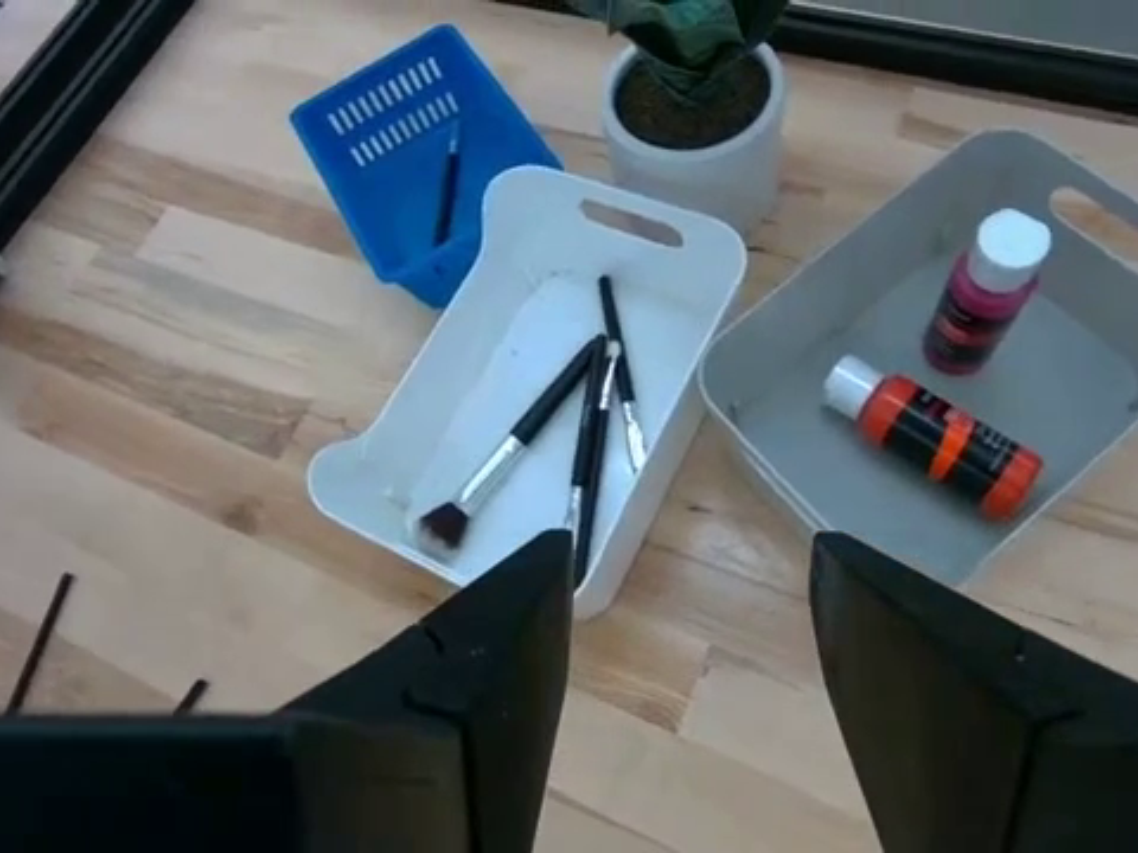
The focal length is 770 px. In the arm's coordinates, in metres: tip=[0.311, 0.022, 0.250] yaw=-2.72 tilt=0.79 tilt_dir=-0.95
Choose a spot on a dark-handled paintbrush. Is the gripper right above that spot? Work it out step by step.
Dark-handled paintbrush: pixel (444, 522)
Spot straight below the gripper: (757, 699)
Gap right in the image ≈ -0.149 m
Gap up in the image ≈ 0.084 m
Image right, in the arm's axes = (cos(yaw), sin(yaw)) = (cos(-2.72), sin(-2.72)) = (-0.912, -0.409)
Image up, in the arm's axes = (-sin(yaw), cos(yaw)) = (0.409, -0.912)
Move = gap right * image right + gap up * image up = -0.149 * (-0.912, -0.409) + 0.084 * (0.409, -0.912) = (0.170, -0.016) m
New position = tip + move = (0.311, 0.022) + (0.170, -0.016) = (0.481, 0.006) m
Distance to move = sqrt(0.170^2 + (-0.016)^2) = 0.171 m
Lined up (within 0.02 m)? 0.171 >= 0.02, so no
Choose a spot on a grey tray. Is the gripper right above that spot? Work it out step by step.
Grey tray: pixel (1120, 330)
Spot straight below the gripper: (757, 699)
Gap right in the image ≈ 0.183 m
Gap up in the image ≈ 0.164 m
Image right, in the arm's axes = (cos(yaw), sin(yaw)) = (cos(-2.72), sin(-2.72)) = (-0.912, -0.409)
Image up, in the arm's axes = (-sin(yaw), cos(yaw)) = (0.409, -0.912)
Move = gap right * image right + gap up * image up = 0.183 * (-0.912, -0.409) + 0.164 * (0.409, -0.912) = (-0.100, -0.224) m
New position = tip + move = (0.311, 0.022) + (-0.100, -0.224) = (0.211, -0.202) m
Distance to move = sqrt((-0.100)^2 + (-0.224)^2) = 0.245 m
Lined up (within 0.02 m)? 0.245 >= 0.02, so no
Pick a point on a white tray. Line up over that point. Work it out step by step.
White tray: pixel (522, 311)
Spot straight below the gripper: (757, 699)
Gap right in the image ≈ -0.119 m
Gap up in the image ≈ 0.211 m
Image right, in the arm's axes = (cos(yaw), sin(yaw)) = (cos(-2.72), sin(-2.72)) = (-0.912, -0.409)
Image up, in the arm's axes = (-sin(yaw), cos(yaw)) = (0.409, -0.912)
Move = gap right * image right + gap up * image up = -0.119 * (-0.912, -0.409) + 0.211 * (0.409, -0.912) = (0.195, -0.144) m
New position = tip + move = (0.311, 0.022) + (0.195, -0.144) = (0.506, -0.122) m
Distance to move = sqrt(0.195^2 + (-0.144)^2) = 0.242 m
Lined up before the move (within 0.02 m)? 0.242 >= 0.02, so no
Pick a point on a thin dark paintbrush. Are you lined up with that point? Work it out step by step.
Thin dark paintbrush: pixel (456, 157)
Spot straight below the gripper: (757, 699)
Gap right in the image ≈ -0.169 m
Gap up in the image ≈ 0.330 m
Image right, in the arm's axes = (cos(yaw), sin(yaw)) = (cos(-2.72), sin(-2.72)) = (-0.912, -0.409)
Image up, in the arm's axes = (-sin(yaw), cos(yaw)) = (0.409, -0.912)
Move = gap right * image right + gap up * image up = -0.169 * (-0.912, -0.409) + 0.330 * (0.409, -0.912) = (0.289, -0.232) m
New position = tip + move = (0.311, 0.022) + (0.289, -0.232) = (0.600, -0.210) m
Distance to move = sqrt(0.289^2 + (-0.232)^2) = 0.371 m
Lined up (within 0.02 m)? 0.371 >= 0.02, so no
